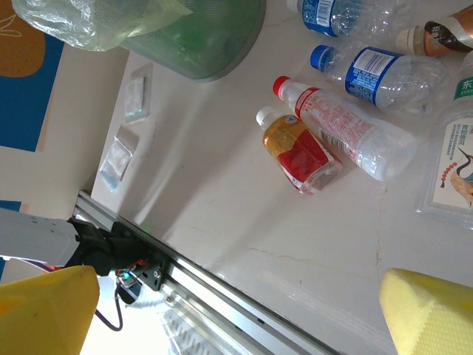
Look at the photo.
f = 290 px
How much more must the gripper move forward for its fingers to be level with the bottle at (381, 148)?

197 millimeters

Which side of the fingers is the bottle at (381, 148) on, and how far over?

140 millimeters right

